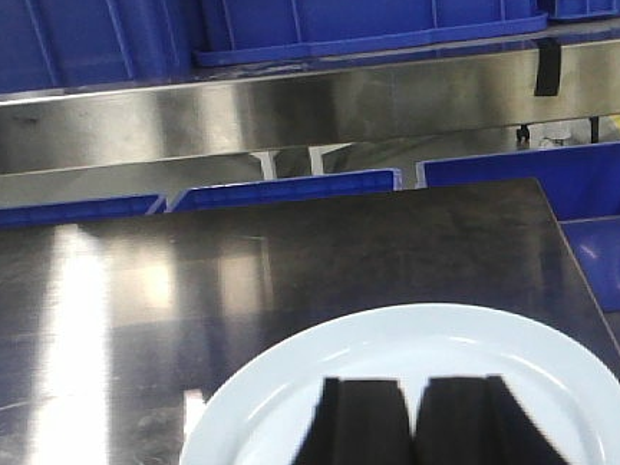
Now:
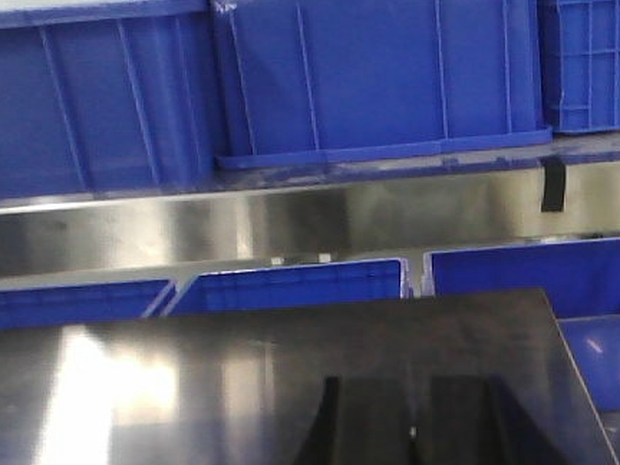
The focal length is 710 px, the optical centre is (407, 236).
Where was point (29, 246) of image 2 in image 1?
[1, 144]
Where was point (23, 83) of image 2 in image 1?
out of view
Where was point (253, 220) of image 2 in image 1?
[233, 111]
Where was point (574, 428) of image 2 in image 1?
[568, 305]
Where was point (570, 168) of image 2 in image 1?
[566, 48]
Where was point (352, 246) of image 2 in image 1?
[339, 136]
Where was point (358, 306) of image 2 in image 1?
[347, 200]
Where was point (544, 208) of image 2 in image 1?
[538, 93]
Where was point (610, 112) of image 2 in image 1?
out of view
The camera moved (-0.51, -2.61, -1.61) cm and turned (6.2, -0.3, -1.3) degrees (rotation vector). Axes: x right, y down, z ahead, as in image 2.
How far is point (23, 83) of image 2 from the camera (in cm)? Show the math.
Same point in image 1: out of view, so can't triangulate
Depth ≈ 62.0 cm
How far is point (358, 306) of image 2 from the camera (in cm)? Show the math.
Same point in image 1: (347, 200)
Lens distortion: small
Corrected for the turn = (347, 200) rotated by (-6.2, 0.3, 1.3) degrees = (351, 276)
Parallax in y = 276 − 306 = -30 px
Pixels from centre = 276 − 236 = 40 px
Depth = (focal length × move down − pixels from centre × move ahead) / parallax = (710 × (-2.61) − 40 × (-1.61)) / (-30) = (-1853.1 − (-64.4)) / (-30) = -1788.7 / (-30) = 59.6 cm
